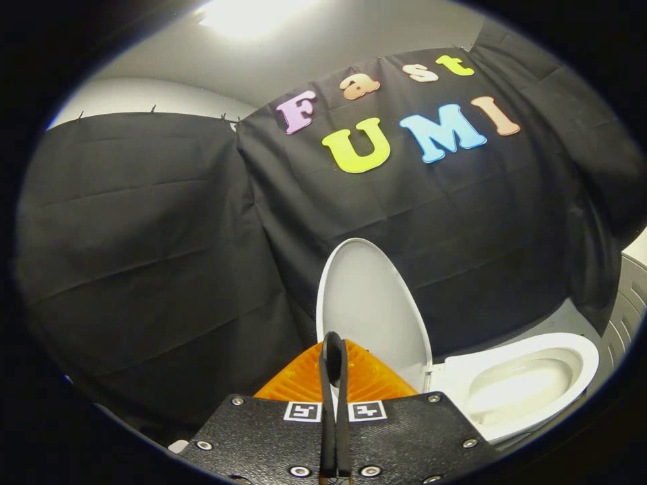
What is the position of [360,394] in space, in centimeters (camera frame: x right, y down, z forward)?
(1.6, 8.2, 8.0)

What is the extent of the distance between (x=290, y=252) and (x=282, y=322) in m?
0.418

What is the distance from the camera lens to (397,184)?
0.932 metres

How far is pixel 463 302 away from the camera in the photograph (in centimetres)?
86.8

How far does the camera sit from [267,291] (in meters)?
1.047

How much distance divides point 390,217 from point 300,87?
3.603 ft

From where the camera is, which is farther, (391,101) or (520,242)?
(391,101)

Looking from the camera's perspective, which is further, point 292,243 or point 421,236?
point 292,243

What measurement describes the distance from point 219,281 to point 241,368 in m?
0.460

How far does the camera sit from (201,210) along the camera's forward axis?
3.043ft

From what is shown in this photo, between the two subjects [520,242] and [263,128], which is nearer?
[520,242]

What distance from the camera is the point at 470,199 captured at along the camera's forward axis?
32.22 inches

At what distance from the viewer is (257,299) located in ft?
3.244

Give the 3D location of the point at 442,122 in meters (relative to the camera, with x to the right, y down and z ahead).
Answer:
(0.564, -0.682, 0.813)

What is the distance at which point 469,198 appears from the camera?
0.820m

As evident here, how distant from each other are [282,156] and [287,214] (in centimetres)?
38.0

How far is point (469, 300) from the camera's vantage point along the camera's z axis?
0.857m
